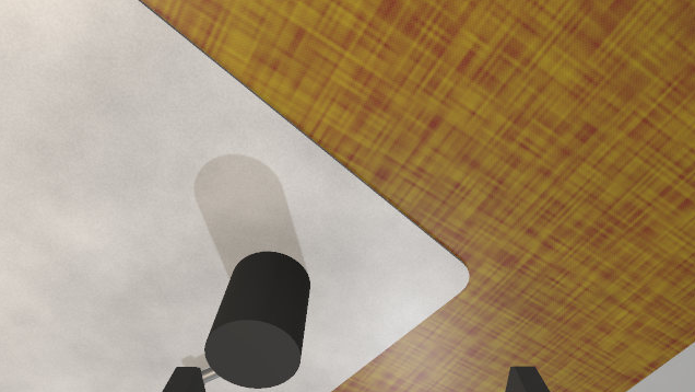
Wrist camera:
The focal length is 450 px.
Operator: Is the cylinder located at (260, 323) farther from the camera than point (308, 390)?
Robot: No.
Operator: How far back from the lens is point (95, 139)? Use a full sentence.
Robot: Measured from the camera, point (95, 139) is 0.16 m away.
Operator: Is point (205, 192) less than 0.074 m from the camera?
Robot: No.
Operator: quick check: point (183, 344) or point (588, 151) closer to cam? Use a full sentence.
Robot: Between point (183, 344) and point (588, 151), the lens is nearest to point (588, 151).
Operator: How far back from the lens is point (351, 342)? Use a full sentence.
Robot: Point (351, 342) is at a depth of 0.21 m.
